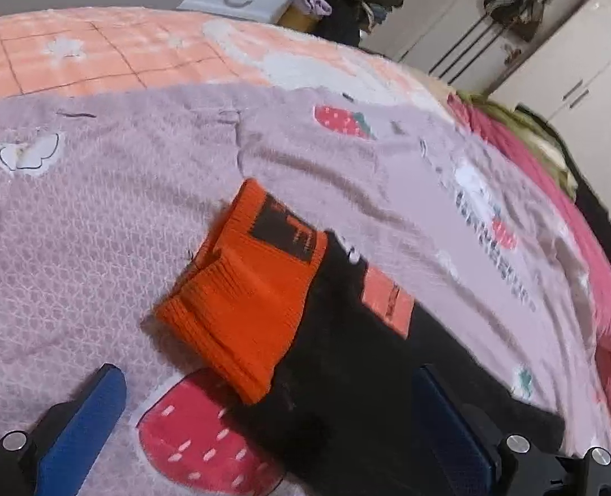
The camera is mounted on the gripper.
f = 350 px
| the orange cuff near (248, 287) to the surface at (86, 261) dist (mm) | 63 |
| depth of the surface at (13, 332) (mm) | 79 |
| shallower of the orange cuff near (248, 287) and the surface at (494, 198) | orange cuff near (248, 287) |
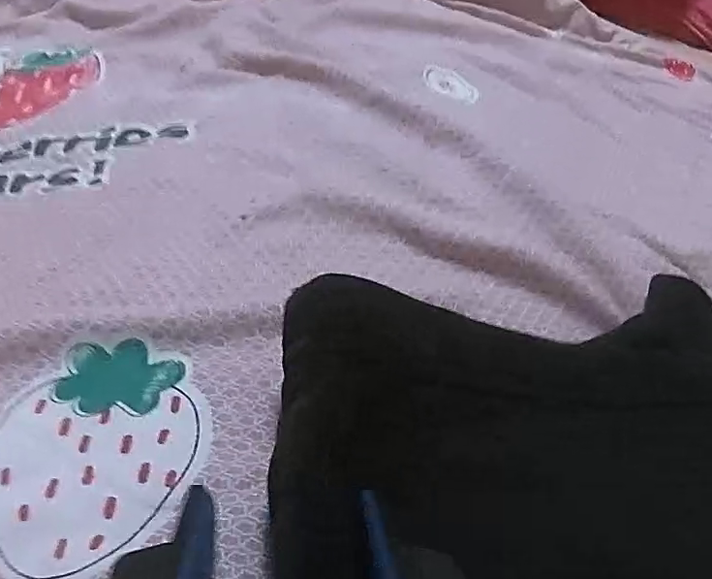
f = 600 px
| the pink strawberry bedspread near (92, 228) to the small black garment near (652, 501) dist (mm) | 207 |
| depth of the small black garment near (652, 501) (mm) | 139 |
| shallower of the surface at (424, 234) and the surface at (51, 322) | surface at (51, 322) |
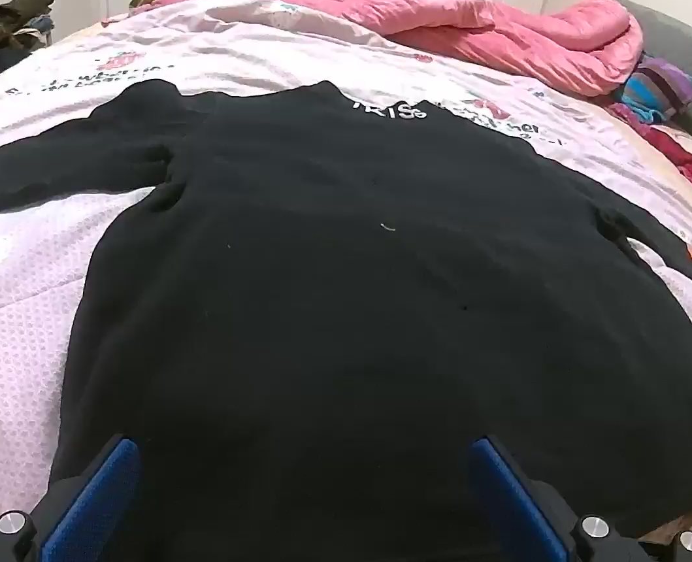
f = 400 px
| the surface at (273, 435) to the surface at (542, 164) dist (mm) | 419 |
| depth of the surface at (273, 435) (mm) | 139 |
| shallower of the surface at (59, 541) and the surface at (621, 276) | surface at (59, 541) |
